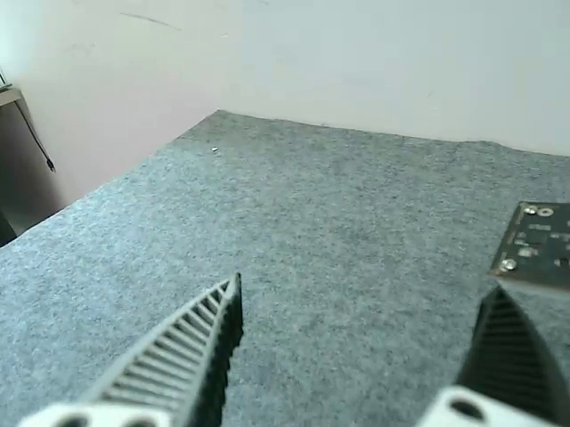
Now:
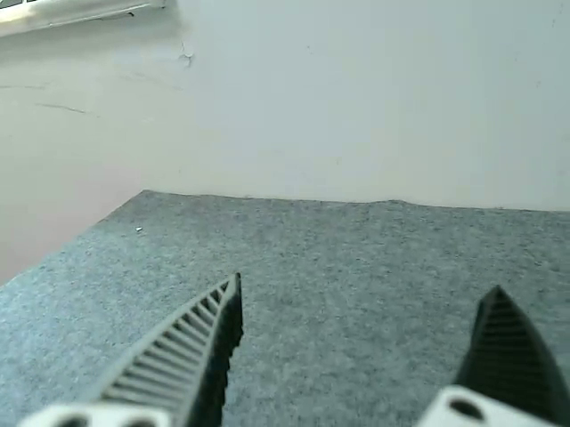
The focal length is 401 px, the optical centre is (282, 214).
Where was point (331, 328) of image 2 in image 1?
[408, 269]
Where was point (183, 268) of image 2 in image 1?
[258, 192]
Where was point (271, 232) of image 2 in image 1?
[348, 164]
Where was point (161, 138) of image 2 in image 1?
[240, 56]
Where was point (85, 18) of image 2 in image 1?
out of view
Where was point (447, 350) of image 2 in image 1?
[533, 306]
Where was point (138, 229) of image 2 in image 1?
[214, 149]
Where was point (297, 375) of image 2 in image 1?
[370, 309]
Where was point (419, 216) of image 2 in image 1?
[514, 162]
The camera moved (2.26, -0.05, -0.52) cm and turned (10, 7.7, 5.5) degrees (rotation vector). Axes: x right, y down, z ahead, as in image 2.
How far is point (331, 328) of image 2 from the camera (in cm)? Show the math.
In image 1: (408, 269)
Lens distortion: small
Corrected for the turn = (408, 269) rotated by (-10, -7.7, -5.5) degrees = (362, 330)
Shift in x = 362 - 331 = 31 px
Pixels from centre = 362 - 282 = 80 px
Depth = (focal length * move right - pixels from centre * move ahead) / shift = (401 * 2.26 - 80 * (-0.52)) / 31 = (906.26 - (-41.6)) / 31 = 947.86 / 31 = 30.6 cm
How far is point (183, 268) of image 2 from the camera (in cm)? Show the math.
In image 1: (258, 192)
Lens distortion: small
Corrected for the turn = (258, 192) rotated by (-10, -7.7, -5.5) degrees = (204, 268)
Shift in x = 204 - 183 = 21 px
Pixels from centre = 204 - 282 = -78 px
Depth = (focal length * move right - pixels from centre * move ahead) / shift = (401 * 2.26 - (-78) * (-0.52)) / 21 = (906.26 - 40.56) / 21 = 865.7 / 21 = 41.2 cm
